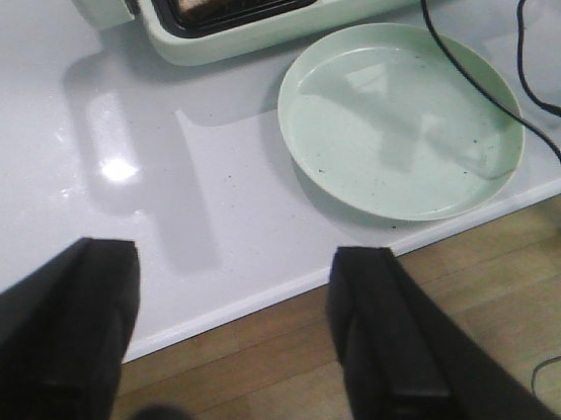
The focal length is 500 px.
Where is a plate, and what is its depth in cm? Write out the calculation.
Pixel: (384, 124)
Opposite edges: (310, 46), (472, 208)
Apparent size = √((472 − 310)² + (208 − 46)²) = 229 px
True size ≈ 18.1 cm
Depth = focal length × true size / apparent size = 500 × 18.1 / 229 = 39.5 cm
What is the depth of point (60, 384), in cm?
7.6
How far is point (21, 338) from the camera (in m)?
0.076
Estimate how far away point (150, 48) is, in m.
0.456
